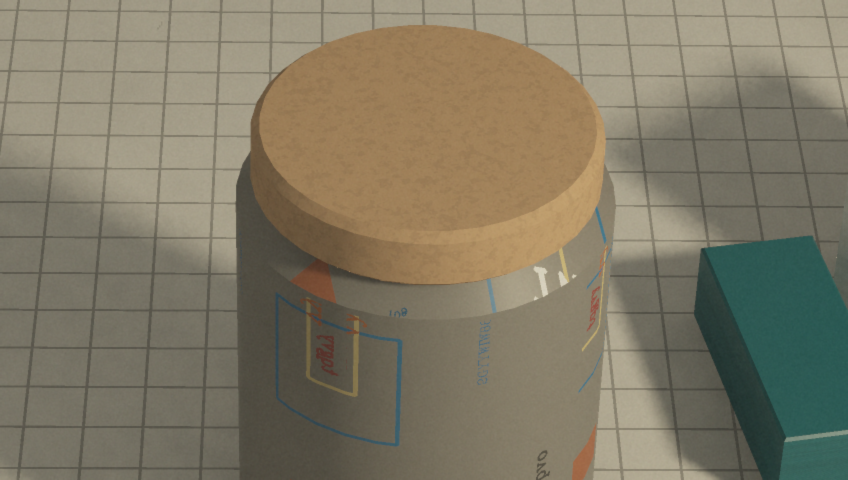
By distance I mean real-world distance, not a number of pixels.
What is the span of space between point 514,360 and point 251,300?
0.061m

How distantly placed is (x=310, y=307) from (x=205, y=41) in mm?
248

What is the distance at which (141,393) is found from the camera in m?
0.804

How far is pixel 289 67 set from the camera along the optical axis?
71.3cm

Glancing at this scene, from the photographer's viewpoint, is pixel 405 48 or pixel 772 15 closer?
pixel 405 48

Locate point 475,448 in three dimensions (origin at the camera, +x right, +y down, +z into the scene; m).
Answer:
(0.011, 0.046, 0.704)

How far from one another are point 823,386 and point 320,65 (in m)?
0.156

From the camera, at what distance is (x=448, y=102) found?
70.4 cm

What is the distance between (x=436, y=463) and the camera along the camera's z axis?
0.705 meters

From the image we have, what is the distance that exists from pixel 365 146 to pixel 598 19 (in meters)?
0.255

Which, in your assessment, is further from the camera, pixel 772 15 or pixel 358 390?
pixel 772 15

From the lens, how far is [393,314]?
0.679 meters

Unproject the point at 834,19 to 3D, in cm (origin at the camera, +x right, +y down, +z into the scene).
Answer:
(12.1, -6.5, 93.7)

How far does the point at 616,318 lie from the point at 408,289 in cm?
16.2

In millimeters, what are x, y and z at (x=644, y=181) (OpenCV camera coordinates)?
(61, -16, 876)

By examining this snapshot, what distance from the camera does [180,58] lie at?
2.998 ft

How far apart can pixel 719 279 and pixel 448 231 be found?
0.155 metres

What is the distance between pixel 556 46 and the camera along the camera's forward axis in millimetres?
923

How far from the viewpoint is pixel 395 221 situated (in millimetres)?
672

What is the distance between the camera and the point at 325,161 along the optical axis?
687 millimetres
